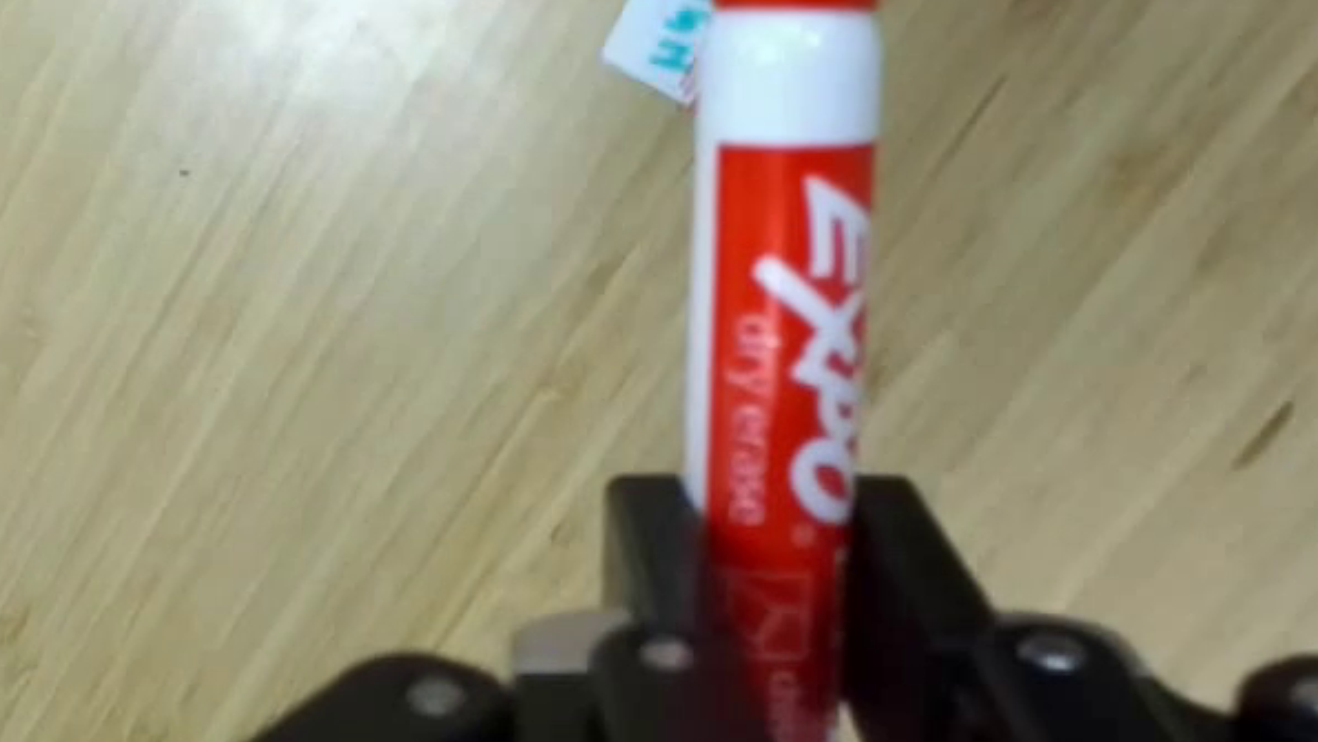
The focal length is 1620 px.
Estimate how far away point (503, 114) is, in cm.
37.6
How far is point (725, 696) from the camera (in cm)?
12.2
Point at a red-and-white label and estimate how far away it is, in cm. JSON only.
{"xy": [791, 191], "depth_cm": 14.5}
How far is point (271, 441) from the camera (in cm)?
40.9
